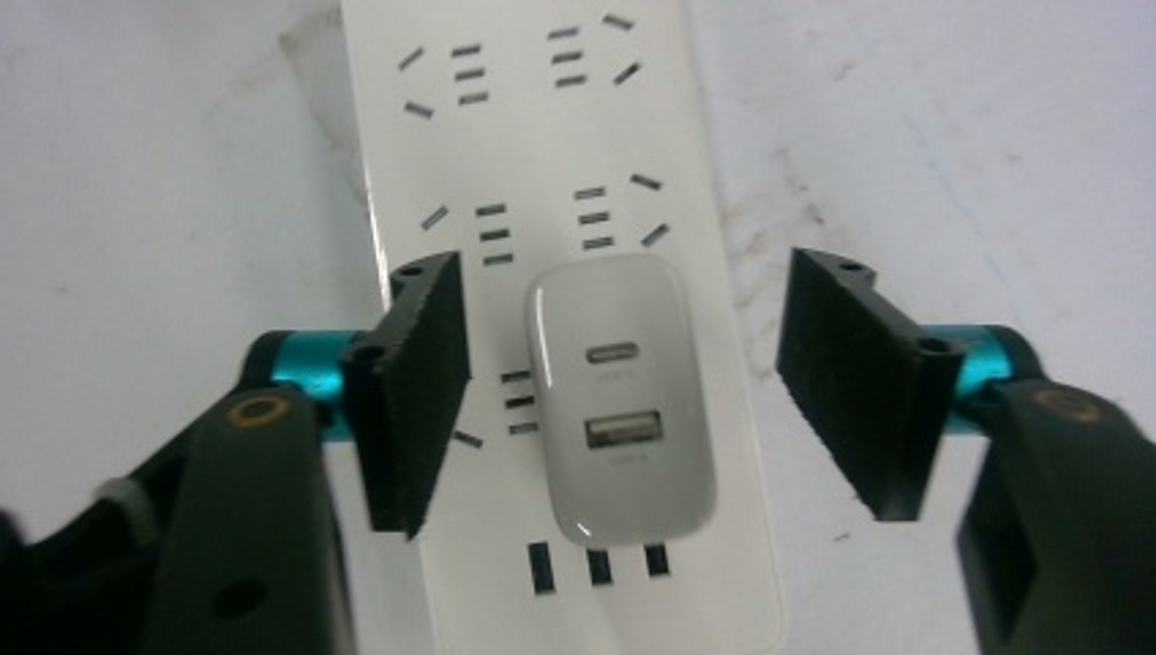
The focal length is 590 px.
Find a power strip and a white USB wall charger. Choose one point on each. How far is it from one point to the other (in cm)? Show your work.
Power strip: at (535, 148), depth ≈ 14.1 cm
White USB wall charger: at (609, 312), depth ≈ 13.5 cm
Difference across the image ≈ 4.3 cm
Depth difference = 14.1 - 13.5 = 0.6 cm
Total distance = √(difference across the image² + depth difference²) = √(4.3² + 0.6²) = 4.3 cm
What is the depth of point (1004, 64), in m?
0.171
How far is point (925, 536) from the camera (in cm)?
16.7
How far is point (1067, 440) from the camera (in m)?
0.065
